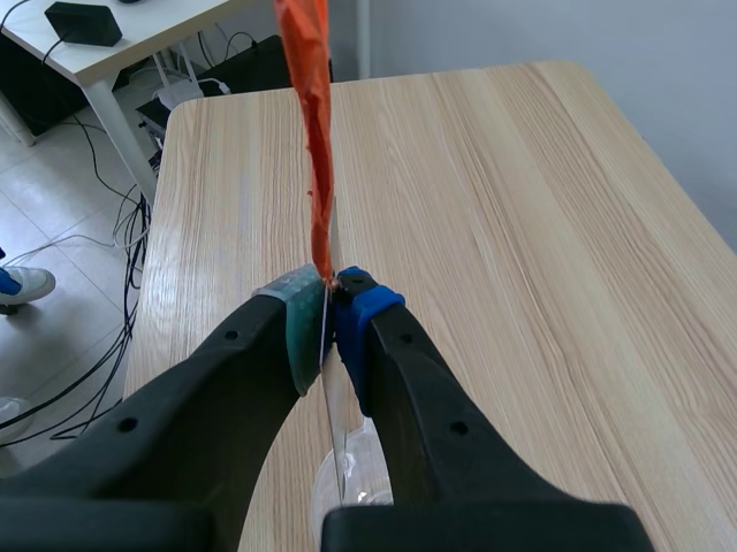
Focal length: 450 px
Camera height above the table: 377 mm
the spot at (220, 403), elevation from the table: 300 mm
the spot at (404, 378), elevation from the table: 303 mm
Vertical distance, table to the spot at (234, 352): 300 mm
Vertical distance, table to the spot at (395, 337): 295 mm
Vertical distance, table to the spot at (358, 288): 285 mm
